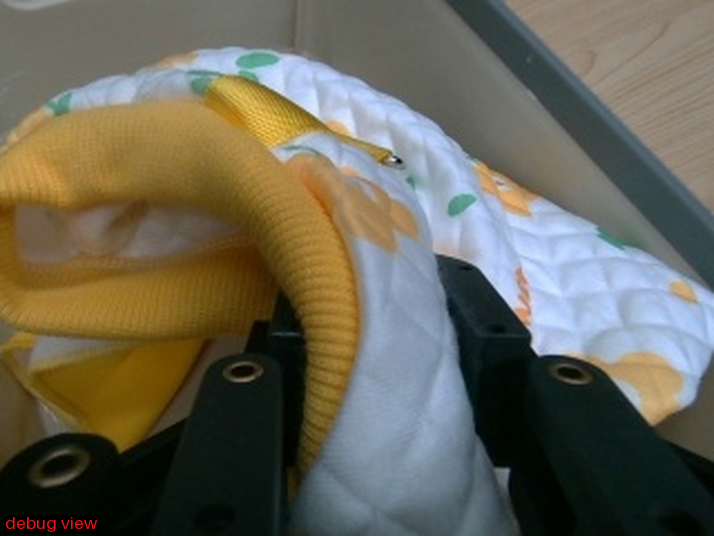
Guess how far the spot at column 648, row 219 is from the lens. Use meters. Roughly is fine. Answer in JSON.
{"estimate_m": 0.13}

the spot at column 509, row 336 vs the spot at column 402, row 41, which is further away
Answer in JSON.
{"estimate": "spot at column 402, row 41"}

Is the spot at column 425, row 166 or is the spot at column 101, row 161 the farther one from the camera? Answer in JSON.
{"estimate": "spot at column 425, row 166"}

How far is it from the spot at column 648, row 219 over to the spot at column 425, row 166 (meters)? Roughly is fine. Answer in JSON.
{"estimate_m": 0.06}

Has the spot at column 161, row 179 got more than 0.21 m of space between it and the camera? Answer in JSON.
{"estimate": false}

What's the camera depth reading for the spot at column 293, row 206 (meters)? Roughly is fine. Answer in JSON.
{"estimate_m": 0.08}

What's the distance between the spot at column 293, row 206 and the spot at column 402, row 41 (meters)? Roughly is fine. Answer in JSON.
{"estimate_m": 0.14}

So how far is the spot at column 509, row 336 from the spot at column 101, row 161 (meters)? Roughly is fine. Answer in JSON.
{"estimate_m": 0.08}

